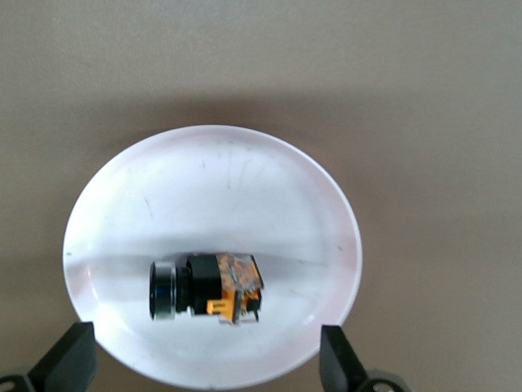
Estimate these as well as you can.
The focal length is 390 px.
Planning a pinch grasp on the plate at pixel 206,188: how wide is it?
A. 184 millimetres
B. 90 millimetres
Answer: A
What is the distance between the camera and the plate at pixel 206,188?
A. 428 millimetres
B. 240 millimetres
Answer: B
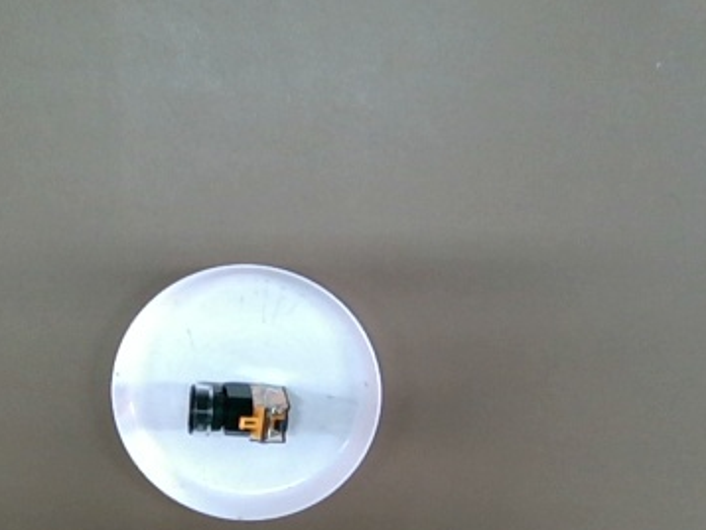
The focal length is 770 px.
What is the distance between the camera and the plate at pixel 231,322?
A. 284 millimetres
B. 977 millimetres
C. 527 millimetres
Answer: C
